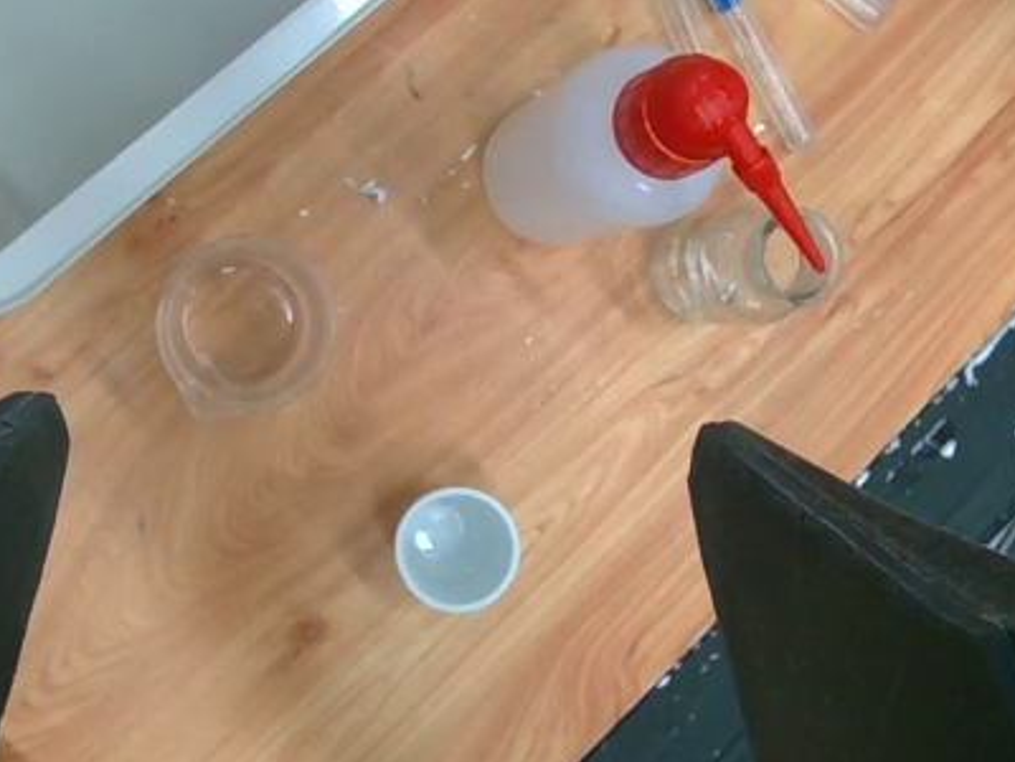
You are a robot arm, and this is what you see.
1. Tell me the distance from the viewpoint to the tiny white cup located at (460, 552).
approx. 0.406 m
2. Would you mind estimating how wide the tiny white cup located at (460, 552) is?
approx. 0.046 m
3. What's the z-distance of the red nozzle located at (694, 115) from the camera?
approx. 0.298 m
